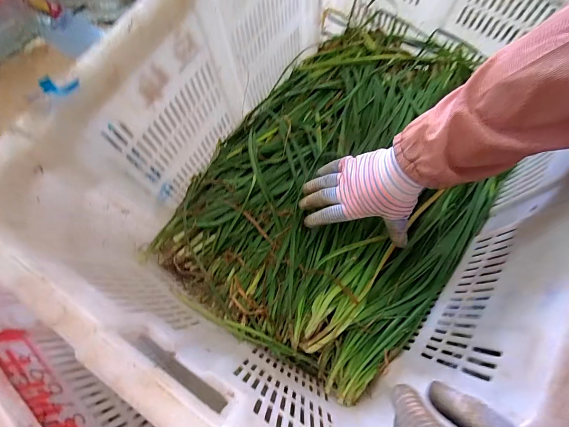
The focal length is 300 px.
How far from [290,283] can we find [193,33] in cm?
34.9

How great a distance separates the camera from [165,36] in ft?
1.08

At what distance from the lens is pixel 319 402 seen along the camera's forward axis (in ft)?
1.17

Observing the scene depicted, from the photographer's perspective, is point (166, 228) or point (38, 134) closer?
point (38, 134)

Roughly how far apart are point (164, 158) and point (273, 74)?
29.0cm

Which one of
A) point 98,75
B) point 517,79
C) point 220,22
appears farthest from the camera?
point 220,22

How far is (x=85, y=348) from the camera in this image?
21.0 centimetres

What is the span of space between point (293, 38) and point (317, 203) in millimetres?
363

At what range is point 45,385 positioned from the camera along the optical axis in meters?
0.28

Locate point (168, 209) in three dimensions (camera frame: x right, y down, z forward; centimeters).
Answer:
(-19.3, -0.6, 49.8)

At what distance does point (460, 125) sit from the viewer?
0.27 m

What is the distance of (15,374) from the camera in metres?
0.27

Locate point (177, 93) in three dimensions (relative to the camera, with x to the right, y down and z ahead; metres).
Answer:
(-0.141, -0.157, 0.393)

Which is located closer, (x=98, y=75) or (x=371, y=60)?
(x=98, y=75)

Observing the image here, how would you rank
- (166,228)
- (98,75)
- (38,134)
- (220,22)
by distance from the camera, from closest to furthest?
(38,134)
(98,75)
(220,22)
(166,228)

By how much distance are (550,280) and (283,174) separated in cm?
34.5

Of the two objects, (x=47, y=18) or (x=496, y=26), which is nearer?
(x=496, y=26)

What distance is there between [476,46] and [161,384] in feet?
2.23

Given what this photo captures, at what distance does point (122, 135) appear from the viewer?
35.3 centimetres

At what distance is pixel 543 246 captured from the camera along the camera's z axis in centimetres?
27.4

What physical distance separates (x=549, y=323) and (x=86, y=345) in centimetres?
33.4

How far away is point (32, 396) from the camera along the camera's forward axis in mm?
262

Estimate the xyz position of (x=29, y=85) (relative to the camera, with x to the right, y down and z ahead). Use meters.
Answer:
(-0.610, -0.307, 0.716)
